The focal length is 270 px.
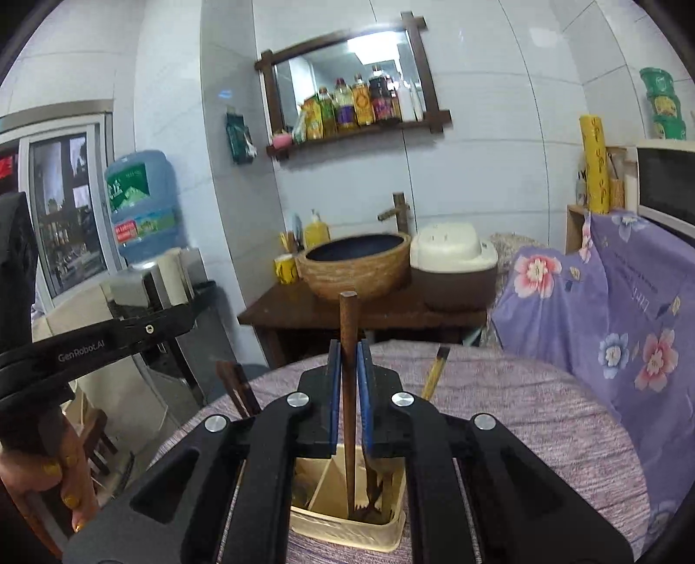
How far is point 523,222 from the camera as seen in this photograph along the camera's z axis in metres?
0.905

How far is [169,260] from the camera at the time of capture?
26.48 inches

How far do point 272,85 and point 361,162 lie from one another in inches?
22.18

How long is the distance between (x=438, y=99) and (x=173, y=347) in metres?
1.338

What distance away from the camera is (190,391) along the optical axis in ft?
2.600

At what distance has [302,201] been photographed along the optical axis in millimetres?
1137

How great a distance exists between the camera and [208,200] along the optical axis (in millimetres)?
799

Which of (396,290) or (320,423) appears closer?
(320,423)

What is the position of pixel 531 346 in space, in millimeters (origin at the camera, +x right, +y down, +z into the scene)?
(452, 164, 534)

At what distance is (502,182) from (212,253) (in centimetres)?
113.6

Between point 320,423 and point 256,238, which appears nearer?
point 320,423

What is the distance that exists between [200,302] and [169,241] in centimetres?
26.2

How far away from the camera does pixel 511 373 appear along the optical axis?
0.390m

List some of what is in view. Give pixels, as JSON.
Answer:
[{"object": "cream holder", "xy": [347, 531]}]

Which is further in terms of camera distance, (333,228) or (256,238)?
(333,228)

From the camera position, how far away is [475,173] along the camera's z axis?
89.6 centimetres

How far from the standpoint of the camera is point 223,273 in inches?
35.31

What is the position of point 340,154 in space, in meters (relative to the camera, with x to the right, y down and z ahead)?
(-0.032, -0.520, 1.015)
